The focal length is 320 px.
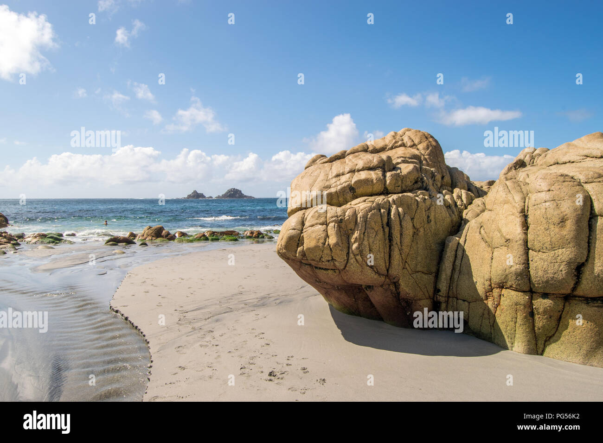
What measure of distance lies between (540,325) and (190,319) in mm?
6633

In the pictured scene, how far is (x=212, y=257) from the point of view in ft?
49.5

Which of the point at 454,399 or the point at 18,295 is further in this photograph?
the point at 18,295

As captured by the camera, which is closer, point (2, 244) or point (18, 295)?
point (18, 295)

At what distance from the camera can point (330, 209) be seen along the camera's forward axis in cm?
595

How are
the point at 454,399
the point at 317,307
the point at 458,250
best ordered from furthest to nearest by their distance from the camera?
the point at 317,307 > the point at 458,250 > the point at 454,399

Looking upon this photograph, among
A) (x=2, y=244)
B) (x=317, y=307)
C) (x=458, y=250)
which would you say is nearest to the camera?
(x=458, y=250)

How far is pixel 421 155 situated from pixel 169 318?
276 inches

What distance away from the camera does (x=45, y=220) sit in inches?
1567

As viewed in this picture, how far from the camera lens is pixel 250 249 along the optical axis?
18.0 metres

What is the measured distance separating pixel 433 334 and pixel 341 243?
8.06 feet

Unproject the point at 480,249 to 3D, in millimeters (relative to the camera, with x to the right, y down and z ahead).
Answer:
(3145, 500, 5555)

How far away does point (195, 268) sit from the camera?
12.2 metres

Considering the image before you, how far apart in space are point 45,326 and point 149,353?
10.2ft

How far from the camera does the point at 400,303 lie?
6199 mm

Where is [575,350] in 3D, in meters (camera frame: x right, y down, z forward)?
(4.06, 1.91, 4.69)

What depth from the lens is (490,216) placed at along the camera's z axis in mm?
5656

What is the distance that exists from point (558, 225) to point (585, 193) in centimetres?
64

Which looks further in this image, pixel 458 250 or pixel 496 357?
pixel 458 250

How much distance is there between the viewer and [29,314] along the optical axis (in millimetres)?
7516

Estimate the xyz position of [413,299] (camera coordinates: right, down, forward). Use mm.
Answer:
(2131, 1493, 6047)

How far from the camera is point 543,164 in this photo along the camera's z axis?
6.07 m

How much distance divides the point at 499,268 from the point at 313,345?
3395 millimetres
